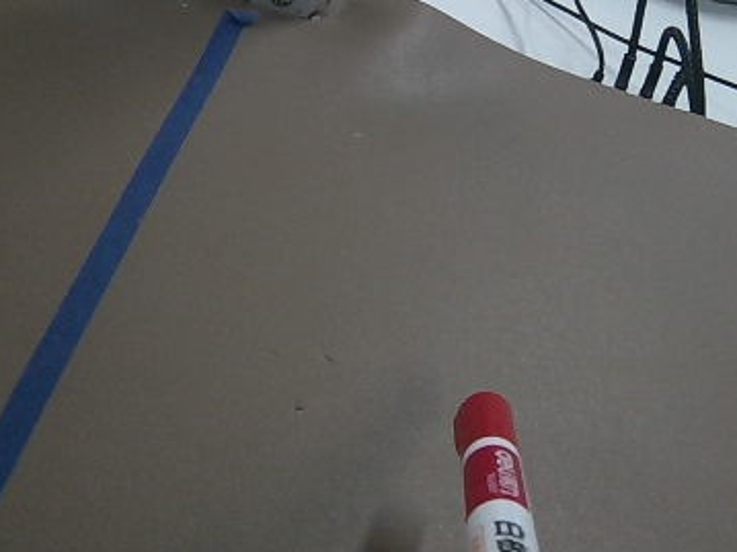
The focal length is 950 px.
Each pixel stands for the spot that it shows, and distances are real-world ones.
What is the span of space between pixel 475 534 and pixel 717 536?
0.481 ft

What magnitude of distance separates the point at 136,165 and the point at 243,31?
0.289 feet

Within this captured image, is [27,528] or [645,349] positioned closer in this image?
[27,528]

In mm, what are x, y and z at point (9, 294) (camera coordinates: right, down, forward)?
(-109, 5, 304)

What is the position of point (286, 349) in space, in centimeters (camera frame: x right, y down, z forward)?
(-2.6, 2.4, 31.4)

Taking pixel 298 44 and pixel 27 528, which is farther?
pixel 298 44

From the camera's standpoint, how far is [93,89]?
0.36 meters

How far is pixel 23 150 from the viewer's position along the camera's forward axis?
0.34m

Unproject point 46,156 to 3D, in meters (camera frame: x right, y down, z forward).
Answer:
(-0.111, -0.042, 0.340)

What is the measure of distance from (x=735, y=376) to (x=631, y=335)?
1.68 inches

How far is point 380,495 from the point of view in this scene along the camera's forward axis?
0.29 meters

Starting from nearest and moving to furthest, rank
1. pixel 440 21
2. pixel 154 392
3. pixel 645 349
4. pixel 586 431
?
pixel 154 392 → pixel 586 431 → pixel 645 349 → pixel 440 21

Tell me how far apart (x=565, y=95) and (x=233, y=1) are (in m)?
0.15

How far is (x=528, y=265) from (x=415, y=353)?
0.214 ft

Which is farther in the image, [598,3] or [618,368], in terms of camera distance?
[598,3]

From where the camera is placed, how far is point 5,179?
33.0cm

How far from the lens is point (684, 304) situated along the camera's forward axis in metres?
0.37

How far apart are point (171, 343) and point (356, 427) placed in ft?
0.21

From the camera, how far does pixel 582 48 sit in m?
0.65

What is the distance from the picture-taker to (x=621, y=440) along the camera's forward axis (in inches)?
12.66

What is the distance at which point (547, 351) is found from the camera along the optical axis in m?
0.34

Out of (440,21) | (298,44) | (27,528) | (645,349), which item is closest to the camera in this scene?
(27,528)

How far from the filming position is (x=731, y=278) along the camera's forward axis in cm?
38.3
